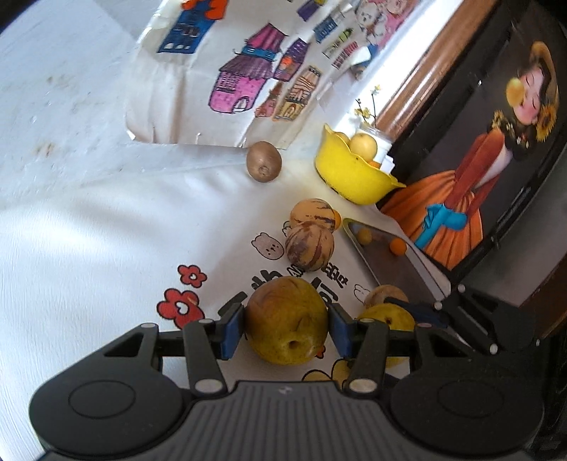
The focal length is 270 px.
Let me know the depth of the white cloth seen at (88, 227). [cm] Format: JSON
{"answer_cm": 14.4}
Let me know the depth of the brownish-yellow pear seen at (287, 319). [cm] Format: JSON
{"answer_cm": 13.5}
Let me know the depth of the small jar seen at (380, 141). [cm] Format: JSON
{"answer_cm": 47.1}
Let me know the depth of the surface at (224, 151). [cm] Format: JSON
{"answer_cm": 30.9}
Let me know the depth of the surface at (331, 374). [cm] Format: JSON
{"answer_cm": 18.0}
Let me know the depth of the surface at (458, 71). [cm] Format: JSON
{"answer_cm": 58.8}
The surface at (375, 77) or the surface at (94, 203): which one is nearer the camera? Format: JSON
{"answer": "surface at (94, 203)"}
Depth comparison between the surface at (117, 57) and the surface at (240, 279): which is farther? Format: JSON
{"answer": "surface at (240, 279)"}
